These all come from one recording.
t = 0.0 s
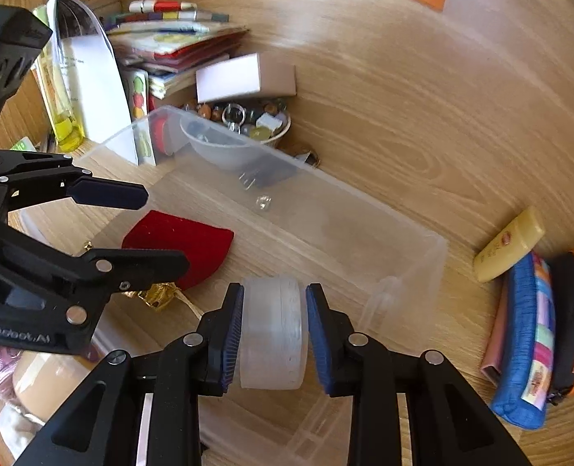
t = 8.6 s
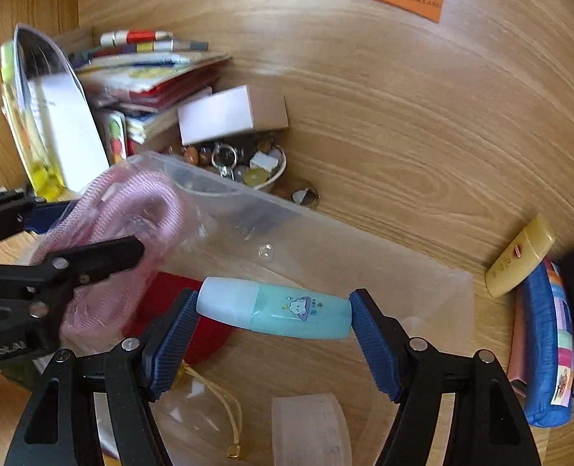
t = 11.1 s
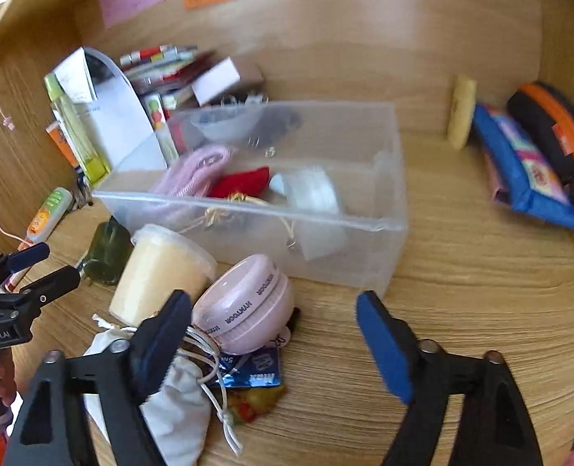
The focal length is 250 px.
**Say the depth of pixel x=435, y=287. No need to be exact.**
0.17m.

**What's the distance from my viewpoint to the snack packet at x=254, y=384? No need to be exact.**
0.13m.

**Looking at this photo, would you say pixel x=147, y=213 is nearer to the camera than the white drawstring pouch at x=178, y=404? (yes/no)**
No.

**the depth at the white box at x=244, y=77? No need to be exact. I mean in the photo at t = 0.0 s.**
0.18m.

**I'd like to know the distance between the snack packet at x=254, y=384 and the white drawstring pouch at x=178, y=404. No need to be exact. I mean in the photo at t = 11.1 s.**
0.05m.

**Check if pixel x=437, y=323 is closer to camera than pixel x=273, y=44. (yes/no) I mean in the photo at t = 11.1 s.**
Yes.

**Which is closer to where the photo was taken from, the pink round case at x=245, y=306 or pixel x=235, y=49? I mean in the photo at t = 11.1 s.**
The pink round case at x=245, y=306.

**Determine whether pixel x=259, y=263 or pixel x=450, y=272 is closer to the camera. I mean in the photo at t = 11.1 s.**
Pixel x=259, y=263.

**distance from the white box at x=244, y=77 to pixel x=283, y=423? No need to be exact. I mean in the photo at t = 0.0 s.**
0.26m.

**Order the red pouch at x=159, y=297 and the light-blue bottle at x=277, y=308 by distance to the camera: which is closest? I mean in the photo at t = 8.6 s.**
The light-blue bottle.

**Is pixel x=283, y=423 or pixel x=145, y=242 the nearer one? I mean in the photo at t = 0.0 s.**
Pixel x=283, y=423.

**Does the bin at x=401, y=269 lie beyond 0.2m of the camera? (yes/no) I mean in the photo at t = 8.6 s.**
No.

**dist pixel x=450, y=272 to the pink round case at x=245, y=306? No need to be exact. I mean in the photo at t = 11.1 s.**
0.16m.

